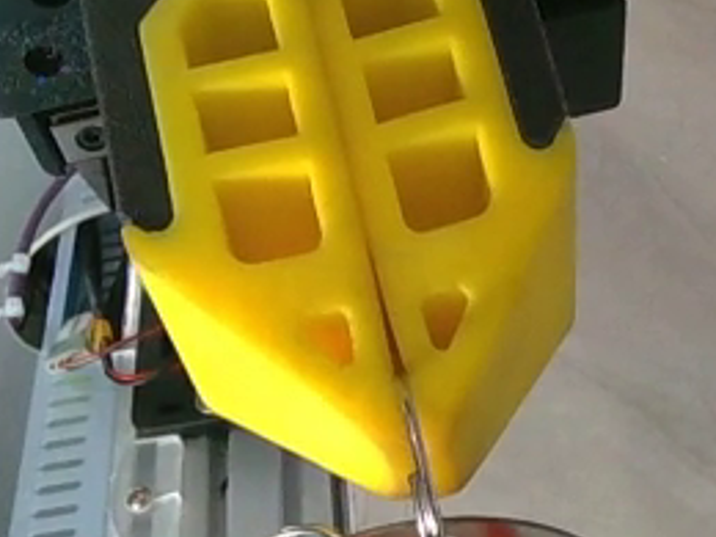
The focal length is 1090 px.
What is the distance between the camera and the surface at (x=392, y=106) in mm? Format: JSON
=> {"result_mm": 124}
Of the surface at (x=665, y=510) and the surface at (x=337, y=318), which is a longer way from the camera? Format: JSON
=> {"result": "surface at (x=665, y=510)"}
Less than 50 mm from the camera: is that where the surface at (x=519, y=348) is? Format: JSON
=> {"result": false}
